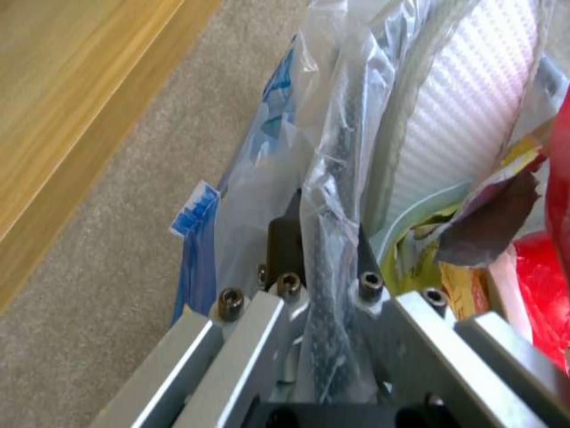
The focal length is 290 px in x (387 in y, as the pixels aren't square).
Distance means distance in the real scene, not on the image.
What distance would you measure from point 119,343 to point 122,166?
0.645 feet

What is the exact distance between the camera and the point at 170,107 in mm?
494

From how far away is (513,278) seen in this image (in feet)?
0.489

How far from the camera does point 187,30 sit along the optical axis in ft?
1.634

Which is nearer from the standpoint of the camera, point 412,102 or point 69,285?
point 412,102

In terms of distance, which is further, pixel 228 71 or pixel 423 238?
pixel 228 71

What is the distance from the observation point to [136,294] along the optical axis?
0.411 meters

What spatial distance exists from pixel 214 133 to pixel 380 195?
1.374 feet

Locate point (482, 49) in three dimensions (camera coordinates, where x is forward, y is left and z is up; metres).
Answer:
(0.129, -0.089, 0.056)

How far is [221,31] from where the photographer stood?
0.565 metres

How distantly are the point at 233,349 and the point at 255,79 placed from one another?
0.538 m

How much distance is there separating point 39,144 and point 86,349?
20.1 centimetres

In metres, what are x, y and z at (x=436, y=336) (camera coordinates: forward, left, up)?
(0.073, -0.039, -0.023)

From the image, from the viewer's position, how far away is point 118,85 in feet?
1.260

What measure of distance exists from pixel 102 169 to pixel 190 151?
0.130 meters

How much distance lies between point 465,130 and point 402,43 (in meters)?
0.047

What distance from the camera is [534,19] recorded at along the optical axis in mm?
132

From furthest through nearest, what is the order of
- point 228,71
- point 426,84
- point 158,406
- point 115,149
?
point 228,71 → point 115,149 → point 426,84 → point 158,406

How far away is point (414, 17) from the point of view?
0.126 m

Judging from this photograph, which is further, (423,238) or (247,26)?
(247,26)

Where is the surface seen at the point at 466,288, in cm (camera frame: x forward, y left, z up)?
(15.0, -9.5, -2.8)

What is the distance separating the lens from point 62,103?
0.355 m

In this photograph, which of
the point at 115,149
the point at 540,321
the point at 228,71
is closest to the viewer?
the point at 540,321
